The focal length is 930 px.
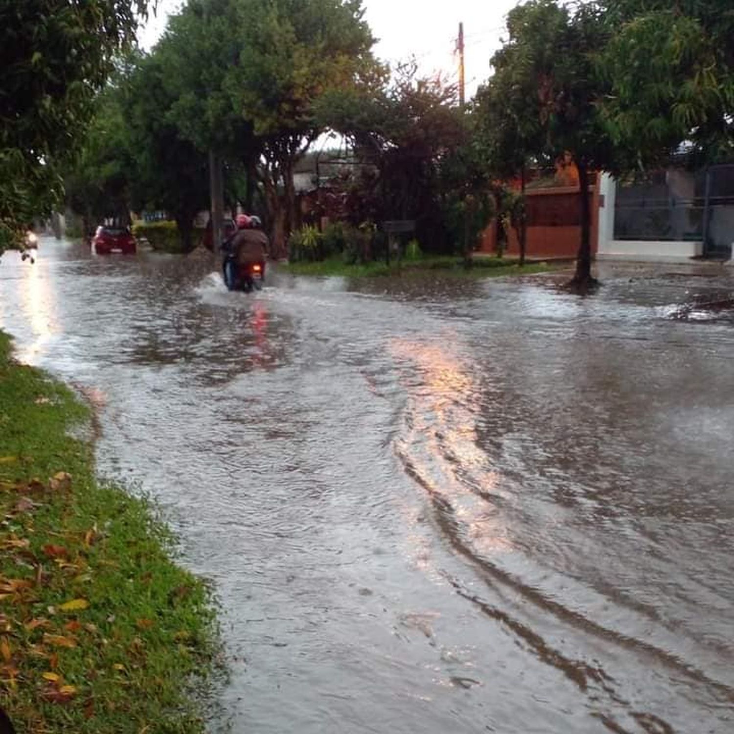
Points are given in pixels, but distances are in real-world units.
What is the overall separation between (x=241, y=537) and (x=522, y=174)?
65.7 ft

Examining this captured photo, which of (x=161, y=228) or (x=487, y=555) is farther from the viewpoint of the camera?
(x=161, y=228)

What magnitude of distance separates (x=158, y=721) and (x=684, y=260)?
27596 mm

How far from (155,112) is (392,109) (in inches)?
602

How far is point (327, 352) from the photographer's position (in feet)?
40.3

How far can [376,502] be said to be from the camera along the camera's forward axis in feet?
20.1

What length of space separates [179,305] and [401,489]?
13.2m

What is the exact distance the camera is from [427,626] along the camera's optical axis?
170 inches

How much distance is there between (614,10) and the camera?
545 inches

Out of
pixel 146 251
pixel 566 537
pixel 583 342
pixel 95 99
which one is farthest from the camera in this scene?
pixel 146 251

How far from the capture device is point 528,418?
8406 millimetres

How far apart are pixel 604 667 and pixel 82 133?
522 centimetres

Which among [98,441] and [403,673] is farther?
[98,441]

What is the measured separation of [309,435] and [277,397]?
1.66 m

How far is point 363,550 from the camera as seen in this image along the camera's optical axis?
527cm

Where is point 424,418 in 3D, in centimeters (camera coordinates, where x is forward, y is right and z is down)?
(852, 53, 47)

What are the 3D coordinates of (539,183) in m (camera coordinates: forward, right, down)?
(34.94, 6.53, -6.92)

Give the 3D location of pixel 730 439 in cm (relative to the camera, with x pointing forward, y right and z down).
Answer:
(741, 291, 58)

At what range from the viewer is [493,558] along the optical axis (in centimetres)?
517

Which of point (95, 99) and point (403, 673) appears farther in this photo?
point (95, 99)

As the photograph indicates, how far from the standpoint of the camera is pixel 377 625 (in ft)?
14.2

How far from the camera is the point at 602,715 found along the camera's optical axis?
11.6ft

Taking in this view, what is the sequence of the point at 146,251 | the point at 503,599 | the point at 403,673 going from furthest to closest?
the point at 146,251 → the point at 503,599 → the point at 403,673
